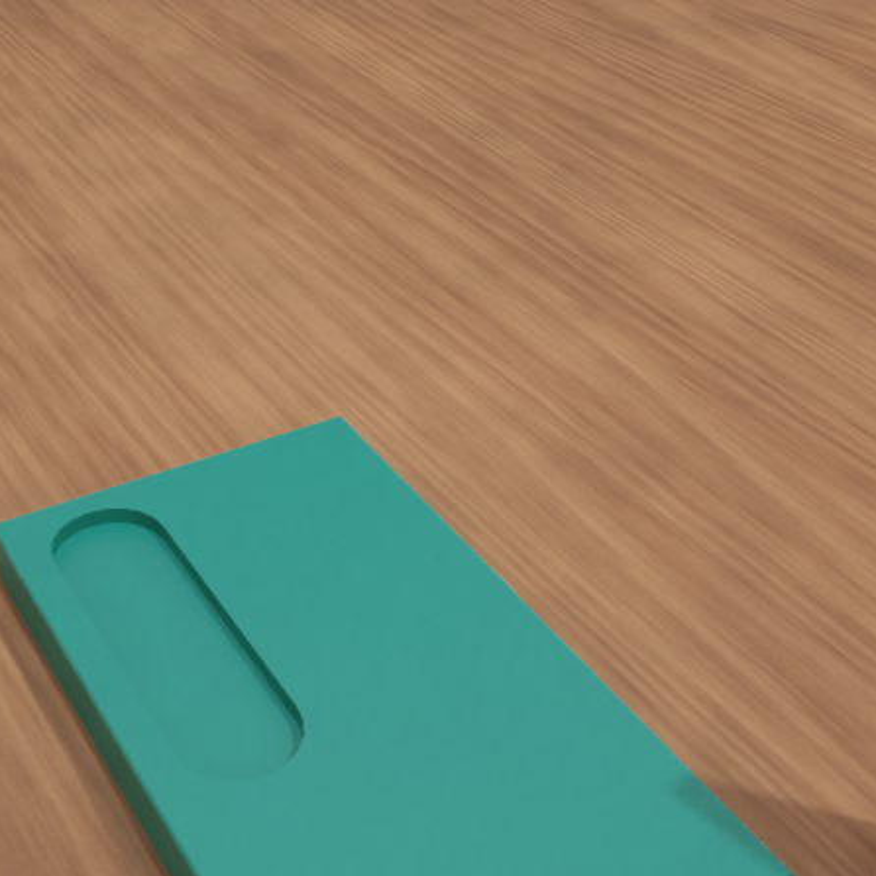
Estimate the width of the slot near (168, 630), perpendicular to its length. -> 2 centimeters
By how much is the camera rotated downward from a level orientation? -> 35 deg
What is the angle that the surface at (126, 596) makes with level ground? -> 0 deg
